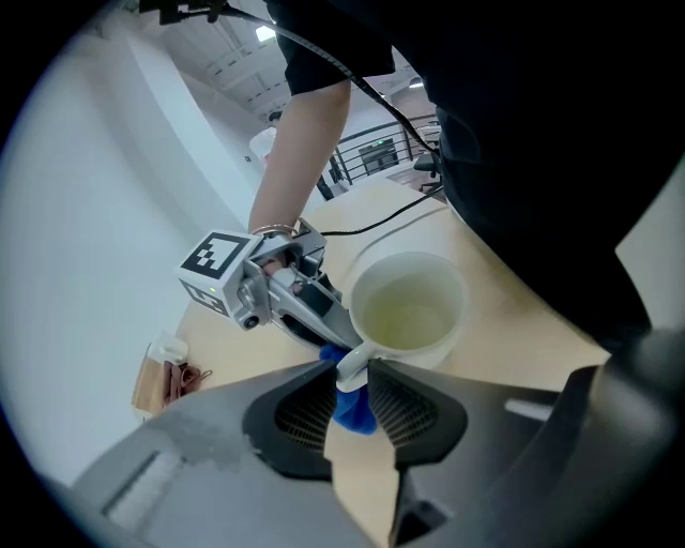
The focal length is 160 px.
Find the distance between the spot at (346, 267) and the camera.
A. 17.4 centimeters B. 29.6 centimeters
B
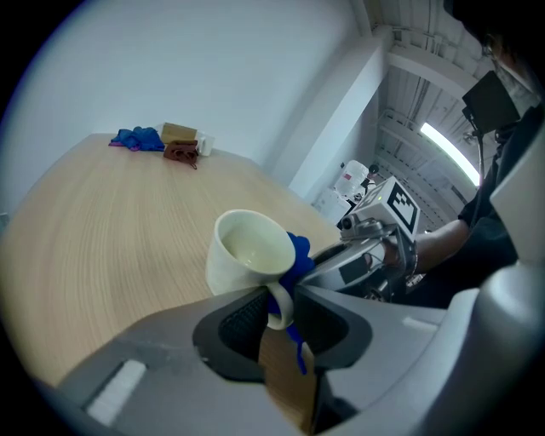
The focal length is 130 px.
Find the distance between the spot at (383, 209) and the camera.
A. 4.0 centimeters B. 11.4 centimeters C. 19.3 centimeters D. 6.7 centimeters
B
